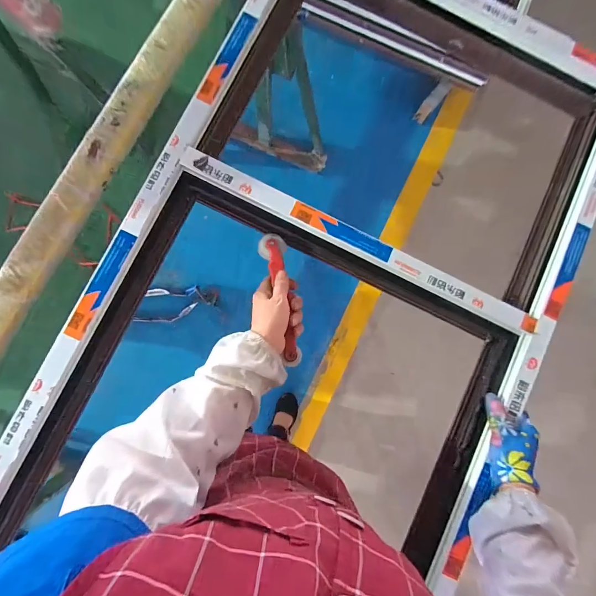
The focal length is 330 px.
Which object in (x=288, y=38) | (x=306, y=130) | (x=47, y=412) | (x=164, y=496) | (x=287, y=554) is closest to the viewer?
(x=287, y=554)

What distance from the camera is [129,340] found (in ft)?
4.37

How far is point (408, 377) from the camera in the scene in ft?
4.53

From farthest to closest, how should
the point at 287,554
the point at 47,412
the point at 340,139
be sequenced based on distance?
the point at 340,139
the point at 47,412
the point at 287,554

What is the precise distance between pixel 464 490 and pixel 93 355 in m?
0.56

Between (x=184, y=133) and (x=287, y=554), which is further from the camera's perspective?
(x=184, y=133)

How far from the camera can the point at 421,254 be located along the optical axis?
1.51m

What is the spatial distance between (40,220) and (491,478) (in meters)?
0.73

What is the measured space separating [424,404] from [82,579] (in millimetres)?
1364

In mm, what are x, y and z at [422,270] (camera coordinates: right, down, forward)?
(179, -40, 469)

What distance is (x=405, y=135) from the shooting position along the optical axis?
141.4 centimetres

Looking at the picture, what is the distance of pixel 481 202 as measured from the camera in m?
1.44

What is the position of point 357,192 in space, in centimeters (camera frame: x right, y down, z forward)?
(26.1, -46.4, 143.4)

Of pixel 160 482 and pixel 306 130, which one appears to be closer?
pixel 160 482

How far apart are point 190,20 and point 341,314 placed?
1039mm

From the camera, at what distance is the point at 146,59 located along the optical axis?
532 millimetres

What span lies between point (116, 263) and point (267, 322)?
21.6 centimetres

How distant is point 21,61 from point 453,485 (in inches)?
71.18

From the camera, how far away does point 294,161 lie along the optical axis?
140.5 cm

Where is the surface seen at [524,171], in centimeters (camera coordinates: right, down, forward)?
(96.7, -54.2, 139.8)

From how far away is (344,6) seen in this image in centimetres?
103.5

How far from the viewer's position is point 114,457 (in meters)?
0.31

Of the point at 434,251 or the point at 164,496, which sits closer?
the point at 164,496
